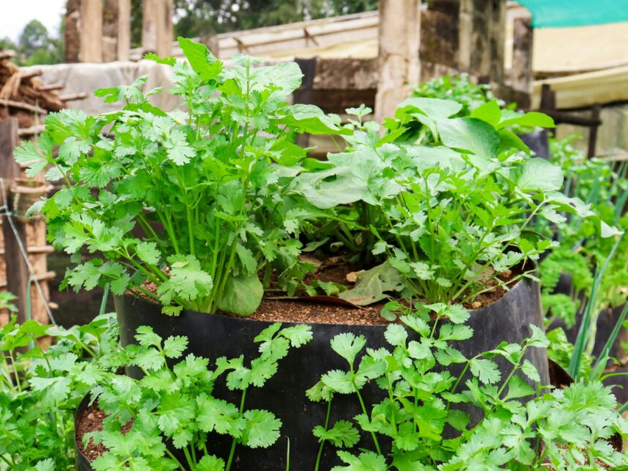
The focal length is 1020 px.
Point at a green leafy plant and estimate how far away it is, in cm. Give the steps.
Pixel: (184, 185)
Endpoints: (48, 228), (346, 131)
Apparent span = sqrt((346 - 48)^2 + (228 - 131)^2) = 313 px
Actual span: about 48.5 cm
Depth = focal length * actual span / apparent span = 1020 * 48.5 / 313 = 158.1 cm
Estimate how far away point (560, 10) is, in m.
5.474
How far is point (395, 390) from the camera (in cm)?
152.2
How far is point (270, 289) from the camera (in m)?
1.676
